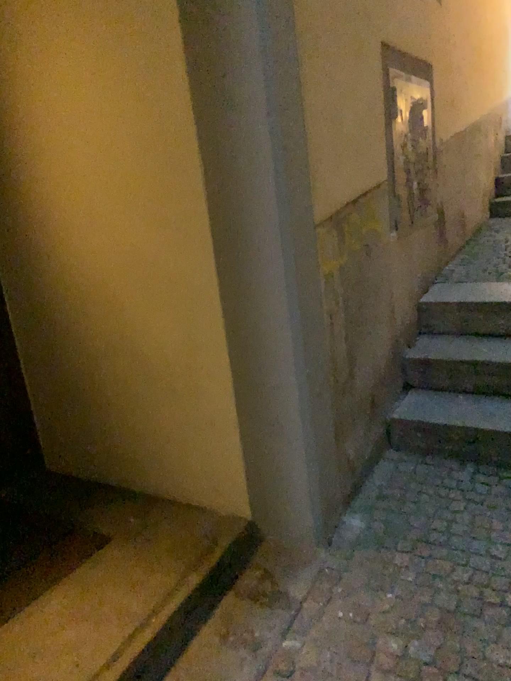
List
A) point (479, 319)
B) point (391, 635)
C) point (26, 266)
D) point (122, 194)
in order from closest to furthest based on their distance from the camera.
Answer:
point (391, 635)
point (122, 194)
point (26, 266)
point (479, 319)

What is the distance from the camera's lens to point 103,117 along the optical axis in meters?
1.82

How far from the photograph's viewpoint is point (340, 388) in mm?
2018

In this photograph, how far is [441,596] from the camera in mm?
1653

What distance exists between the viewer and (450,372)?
8.68 feet

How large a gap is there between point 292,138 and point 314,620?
4.61 ft

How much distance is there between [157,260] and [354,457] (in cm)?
105

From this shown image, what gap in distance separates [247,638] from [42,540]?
0.88 meters

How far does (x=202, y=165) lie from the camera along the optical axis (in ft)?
5.54

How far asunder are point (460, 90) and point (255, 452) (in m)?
2.91

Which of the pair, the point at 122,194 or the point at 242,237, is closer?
the point at 242,237

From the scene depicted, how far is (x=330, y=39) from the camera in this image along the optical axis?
186 centimetres

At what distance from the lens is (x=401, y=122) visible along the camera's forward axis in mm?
2568

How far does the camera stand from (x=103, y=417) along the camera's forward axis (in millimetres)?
2260

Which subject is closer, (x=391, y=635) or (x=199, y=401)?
(x=391, y=635)

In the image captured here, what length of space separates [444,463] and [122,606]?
138cm

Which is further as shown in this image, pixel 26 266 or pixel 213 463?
pixel 26 266

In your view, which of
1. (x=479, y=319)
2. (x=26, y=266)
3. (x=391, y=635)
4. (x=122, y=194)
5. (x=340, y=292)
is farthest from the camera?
(x=479, y=319)

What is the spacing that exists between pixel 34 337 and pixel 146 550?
1007mm

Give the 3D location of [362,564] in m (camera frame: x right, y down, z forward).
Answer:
(0.35, 0.75, 1.82)

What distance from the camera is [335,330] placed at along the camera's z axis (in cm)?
197

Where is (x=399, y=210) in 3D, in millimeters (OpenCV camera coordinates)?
(666, -565, 2584)

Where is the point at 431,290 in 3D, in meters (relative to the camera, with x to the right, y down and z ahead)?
(0.95, -0.23, 3.03)
